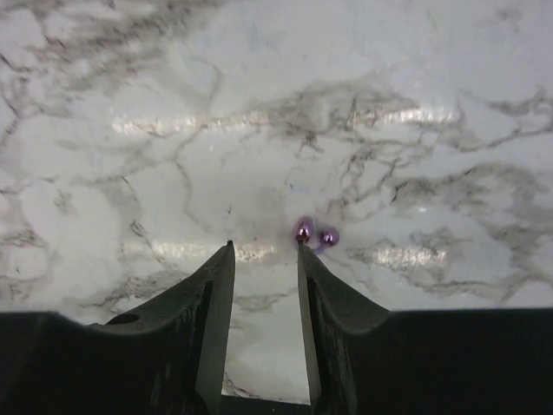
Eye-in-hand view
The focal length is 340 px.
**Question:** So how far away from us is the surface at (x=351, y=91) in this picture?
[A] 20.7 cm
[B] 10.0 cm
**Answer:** A

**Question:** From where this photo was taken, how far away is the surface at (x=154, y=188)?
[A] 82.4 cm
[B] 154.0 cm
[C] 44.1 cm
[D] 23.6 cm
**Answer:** D

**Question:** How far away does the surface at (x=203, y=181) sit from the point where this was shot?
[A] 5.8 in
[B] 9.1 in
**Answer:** B

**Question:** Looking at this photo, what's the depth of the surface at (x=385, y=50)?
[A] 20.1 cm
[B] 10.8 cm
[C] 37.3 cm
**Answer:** A

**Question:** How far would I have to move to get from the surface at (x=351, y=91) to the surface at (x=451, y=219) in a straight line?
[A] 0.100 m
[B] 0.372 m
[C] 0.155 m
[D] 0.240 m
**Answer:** A

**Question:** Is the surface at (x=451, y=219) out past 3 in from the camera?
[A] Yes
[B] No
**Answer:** A

